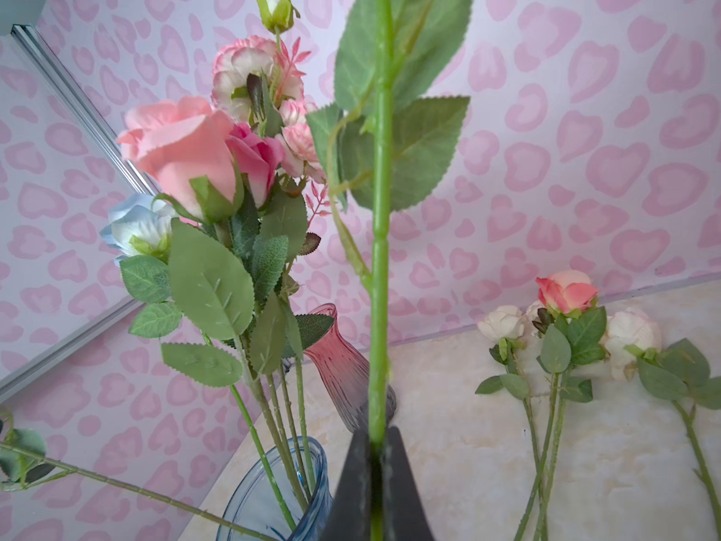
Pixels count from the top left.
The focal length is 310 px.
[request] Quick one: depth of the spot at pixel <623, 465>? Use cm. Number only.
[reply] 31.3
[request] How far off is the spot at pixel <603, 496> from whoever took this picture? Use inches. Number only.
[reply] 11.9
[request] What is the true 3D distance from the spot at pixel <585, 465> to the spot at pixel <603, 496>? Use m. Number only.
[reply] 0.031
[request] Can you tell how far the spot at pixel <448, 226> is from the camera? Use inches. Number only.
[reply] 22.3
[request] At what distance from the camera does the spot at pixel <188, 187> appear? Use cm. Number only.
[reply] 16.0
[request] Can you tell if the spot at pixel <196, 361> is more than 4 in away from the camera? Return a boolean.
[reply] True
